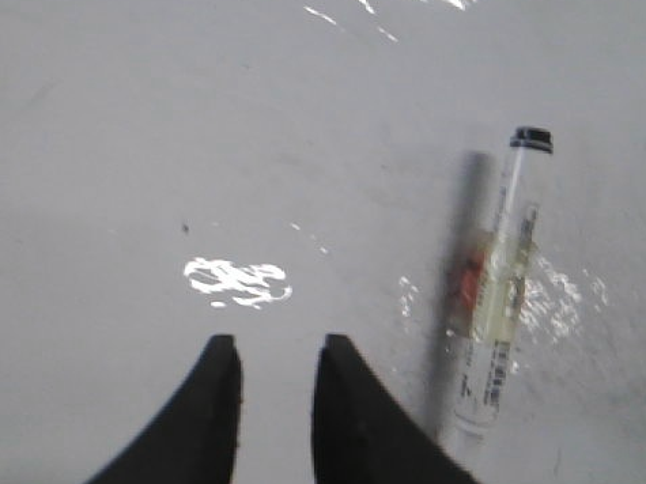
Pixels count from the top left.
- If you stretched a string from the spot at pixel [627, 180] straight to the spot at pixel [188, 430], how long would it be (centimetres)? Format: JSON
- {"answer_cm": 28.1}
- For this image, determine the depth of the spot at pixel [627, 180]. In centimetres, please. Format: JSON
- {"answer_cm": 31.2}
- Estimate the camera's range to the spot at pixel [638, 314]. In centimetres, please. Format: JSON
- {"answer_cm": 32.3}
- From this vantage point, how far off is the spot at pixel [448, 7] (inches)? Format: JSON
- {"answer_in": 10.3}
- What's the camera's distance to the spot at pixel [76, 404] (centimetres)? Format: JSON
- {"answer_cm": 21.6}
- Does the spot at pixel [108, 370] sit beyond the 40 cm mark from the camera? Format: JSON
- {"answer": false}
